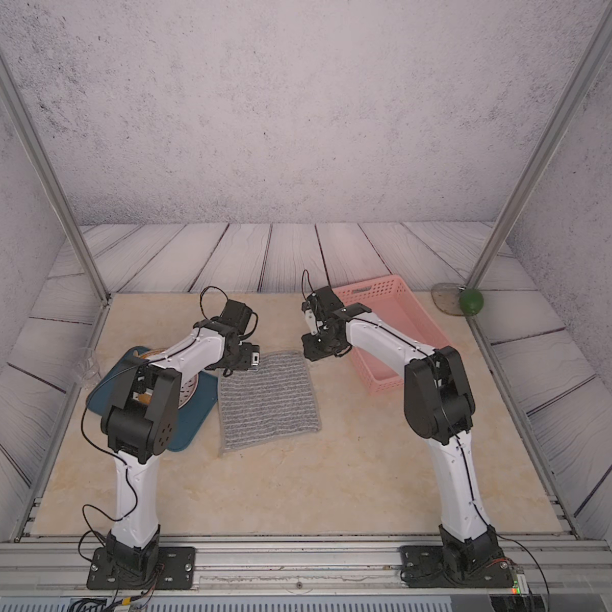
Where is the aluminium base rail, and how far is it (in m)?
(570, 569), 0.751 m
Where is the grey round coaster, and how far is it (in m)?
(448, 297), 1.229 m
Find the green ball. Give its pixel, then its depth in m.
(472, 301), 1.164 m
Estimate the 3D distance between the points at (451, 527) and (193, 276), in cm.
93.1
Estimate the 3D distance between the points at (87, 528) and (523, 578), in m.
0.824
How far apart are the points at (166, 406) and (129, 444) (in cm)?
8.3
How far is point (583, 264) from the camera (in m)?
0.827
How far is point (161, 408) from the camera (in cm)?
53.8
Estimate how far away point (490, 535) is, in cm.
65.2
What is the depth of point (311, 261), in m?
1.177
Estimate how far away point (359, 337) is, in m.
0.727
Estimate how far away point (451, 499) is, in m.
0.637
